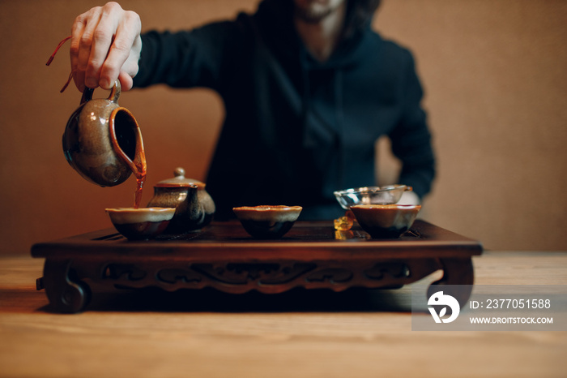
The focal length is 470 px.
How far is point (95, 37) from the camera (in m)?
0.50
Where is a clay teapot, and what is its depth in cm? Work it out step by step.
Pixel: (104, 140)
Opposite edges: (88, 88), (117, 184)
Apparent size = sqrt((117 - 88)**2 + (184 - 88)**2) = 100 px
True size ~ 9.6 cm
Distance = focal length * true size / apparent size = 470 * 9.6 / 100 = 45.1 cm
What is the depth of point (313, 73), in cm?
86.7
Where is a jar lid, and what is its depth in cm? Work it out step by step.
Pixel: (180, 180)
Opposite edges: (156, 183), (204, 183)
Apparent size = 204 - 156 = 48 px
True size ~ 5.5 cm
Distance = focal length * true size / apparent size = 470 * 5.5 / 48 = 53.9 cm
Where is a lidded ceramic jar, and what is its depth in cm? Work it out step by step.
Pixel: (184, 202)
Opposite edges: (163, 180), (206, 225)
Apparent size = sqrt((206 - 163)**2 + (225 - 180)**2) = 62 px
True size ~ 6.8 cm
Distance = focal length * true size / apparent size = 470 * 6.8 / 62 = 51.5 cm
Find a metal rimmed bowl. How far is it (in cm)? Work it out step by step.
Pixel: (371, 195)
Opposite edges: (337, 199), (411, 189)
Apparent size = sqrt((411 - 337)**2 + (199 - 189)**2) = 75 px
True size ~ 10.0 cm
Distance = focal length * true size / apparent size = 470 * 10.0 / 75 = 62.7 cm
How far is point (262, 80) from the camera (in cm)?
86.3
